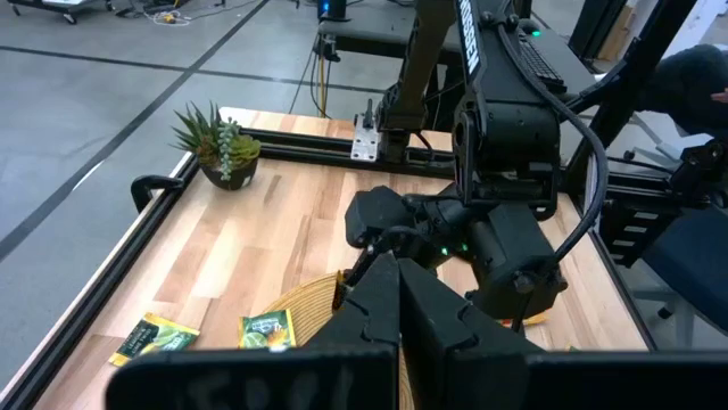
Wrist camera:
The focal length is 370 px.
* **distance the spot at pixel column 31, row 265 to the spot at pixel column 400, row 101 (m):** 1.8
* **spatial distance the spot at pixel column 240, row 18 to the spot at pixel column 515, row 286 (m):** 4.4
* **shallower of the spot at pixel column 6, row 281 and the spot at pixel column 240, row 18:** spot at pixel column 6, row 281
